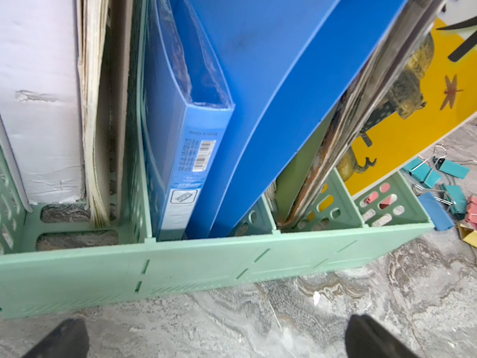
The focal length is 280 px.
[request] How far should the hand move laterally to line up with the blue folder at [295, 19]?
[reply] 24 mm right
[request] Forward gap along the approach axis between gripper tips and the blue folder at [295, 19]?
[reply] roughly 33 mm
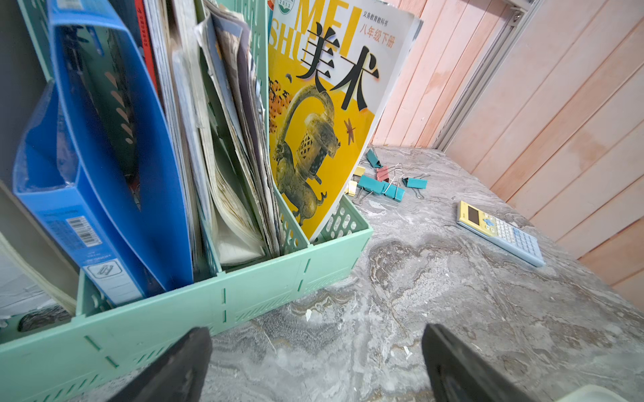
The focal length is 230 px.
[request] How far should the hand move laterally to line up with the mint-green file holder at [57, 360]?
[reply] 158 mm left
[request] Forward gap along the approach axis between gripper tips and the mint-green file holder at [57, 360]?
[reply] roughly 20 mm
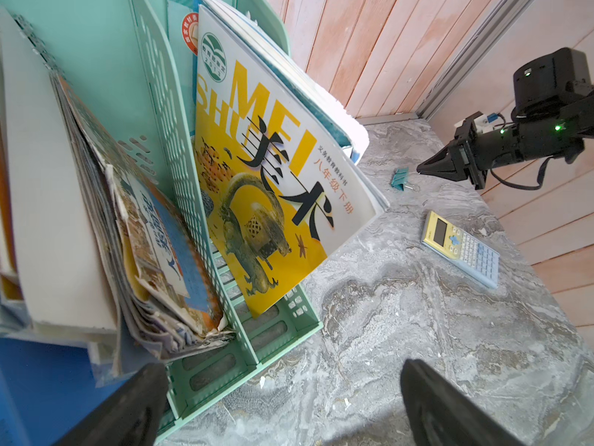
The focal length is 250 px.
[request] How far should the hand move laterally to line up with the mint-green file holder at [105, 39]?
[reply] 132 mm left
[request] Forward gap along the approach axis between gripper tips and the mint-green file holder?
[reply] roughly 163 mm
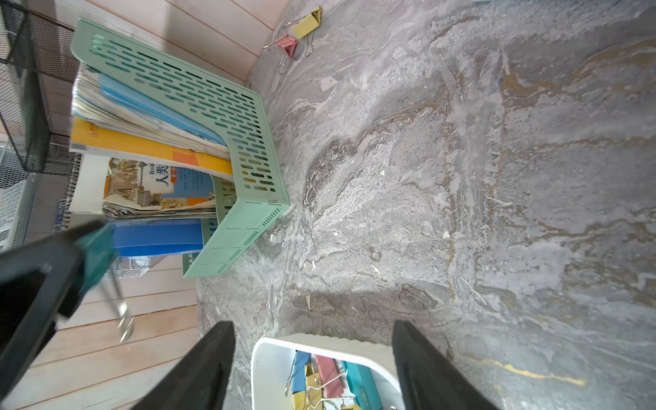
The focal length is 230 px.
[request] How far should the hand move laterally to line up with the yellow clip at [311, 22]?
[reply] 10 mm left
[request] Forward gap along the approach axis between gripper tips and the yellow clip at [311, 22]?
[reply] roughly 368 mm
